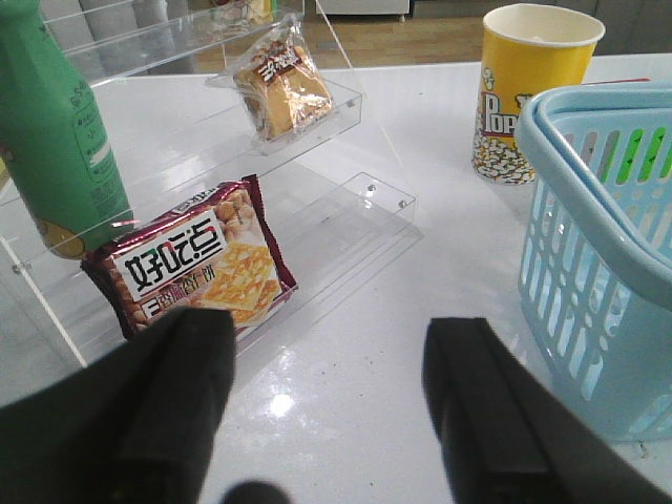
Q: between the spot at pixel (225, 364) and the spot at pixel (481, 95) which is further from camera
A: I think the spot at pixel (481, 95).
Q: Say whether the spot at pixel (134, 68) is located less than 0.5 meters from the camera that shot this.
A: yep
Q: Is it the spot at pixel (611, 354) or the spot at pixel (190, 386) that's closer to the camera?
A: It looks like the spot at pixel (190, 386) is nearer.
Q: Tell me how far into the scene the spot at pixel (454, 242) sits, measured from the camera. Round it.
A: It's 0.53 meters away.
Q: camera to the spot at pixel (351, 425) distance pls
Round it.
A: Its depth is about 0.38 meters.
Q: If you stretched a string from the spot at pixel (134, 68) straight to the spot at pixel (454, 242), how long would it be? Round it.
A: It comes to 0.34 meters.
